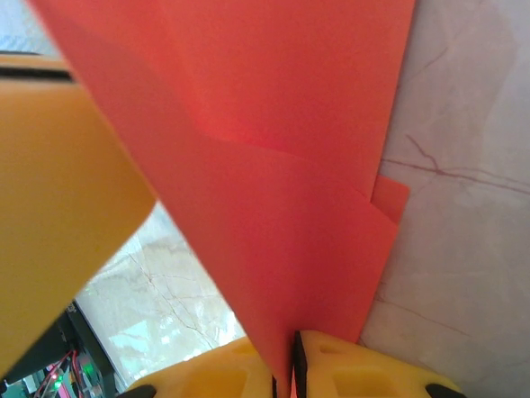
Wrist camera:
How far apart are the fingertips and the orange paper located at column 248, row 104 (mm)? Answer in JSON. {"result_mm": 62}
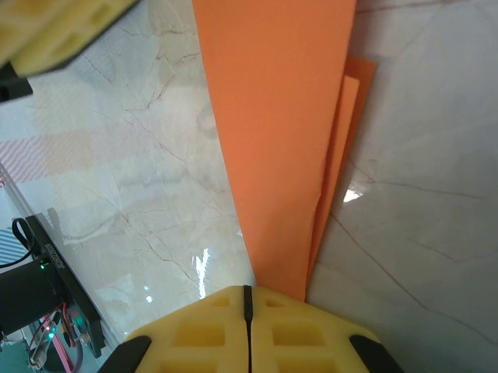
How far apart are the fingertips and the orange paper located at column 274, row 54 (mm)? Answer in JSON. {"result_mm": 70}
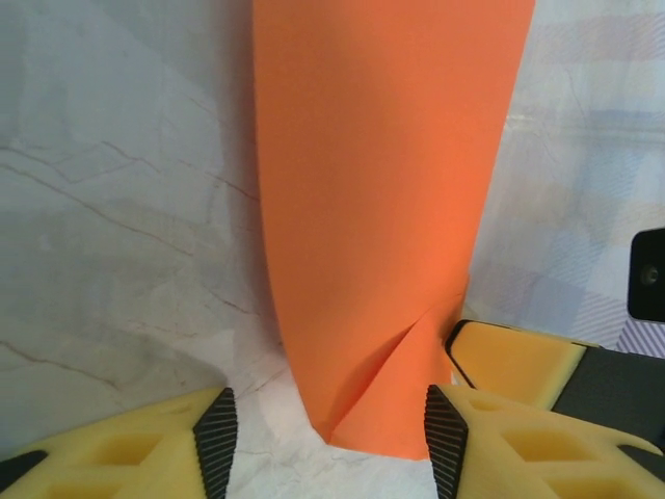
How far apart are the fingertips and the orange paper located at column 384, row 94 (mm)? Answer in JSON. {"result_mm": 74}
